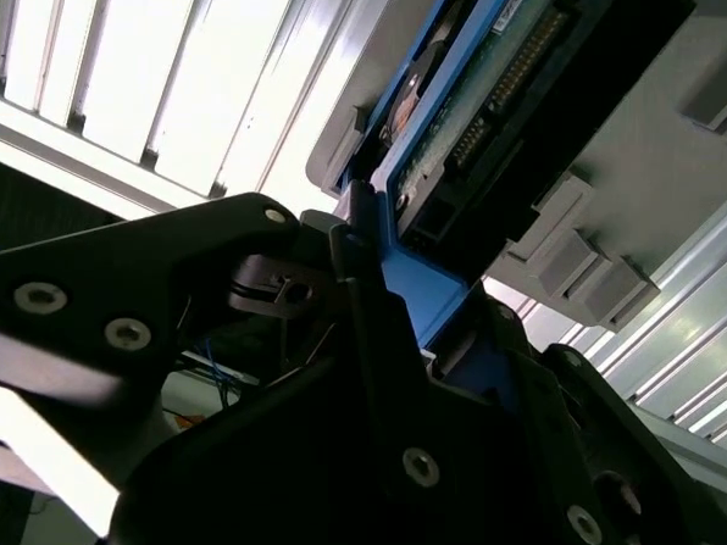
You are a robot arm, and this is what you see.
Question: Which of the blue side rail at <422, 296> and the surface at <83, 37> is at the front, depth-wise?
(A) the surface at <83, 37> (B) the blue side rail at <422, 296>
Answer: B

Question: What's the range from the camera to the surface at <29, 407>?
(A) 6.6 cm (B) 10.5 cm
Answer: A

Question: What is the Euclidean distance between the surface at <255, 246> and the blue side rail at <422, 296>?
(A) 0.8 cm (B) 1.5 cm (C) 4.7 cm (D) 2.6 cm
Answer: C

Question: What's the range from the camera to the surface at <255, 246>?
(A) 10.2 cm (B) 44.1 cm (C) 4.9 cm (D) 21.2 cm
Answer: A

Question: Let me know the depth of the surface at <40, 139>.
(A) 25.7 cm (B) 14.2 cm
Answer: A

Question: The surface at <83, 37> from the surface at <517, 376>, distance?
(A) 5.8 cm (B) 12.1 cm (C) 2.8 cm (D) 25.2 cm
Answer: D

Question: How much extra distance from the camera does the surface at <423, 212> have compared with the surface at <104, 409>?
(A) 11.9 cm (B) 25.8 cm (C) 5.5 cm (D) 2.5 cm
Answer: C

